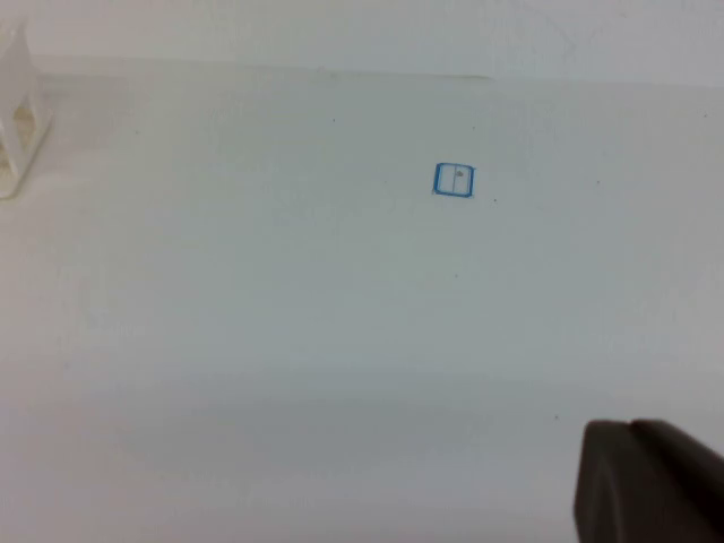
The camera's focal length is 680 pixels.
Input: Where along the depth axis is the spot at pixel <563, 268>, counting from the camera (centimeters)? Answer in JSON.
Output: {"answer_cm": 31.1}
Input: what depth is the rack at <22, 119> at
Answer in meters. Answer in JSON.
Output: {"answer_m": 0.363}
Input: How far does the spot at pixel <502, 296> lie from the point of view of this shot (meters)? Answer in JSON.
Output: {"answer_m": 0.296}
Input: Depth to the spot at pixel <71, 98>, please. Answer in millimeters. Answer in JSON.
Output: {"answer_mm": 388}
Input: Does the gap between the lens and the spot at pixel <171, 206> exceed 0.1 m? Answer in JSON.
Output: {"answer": true}
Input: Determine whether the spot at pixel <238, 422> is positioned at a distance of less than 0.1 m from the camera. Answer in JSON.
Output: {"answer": false}
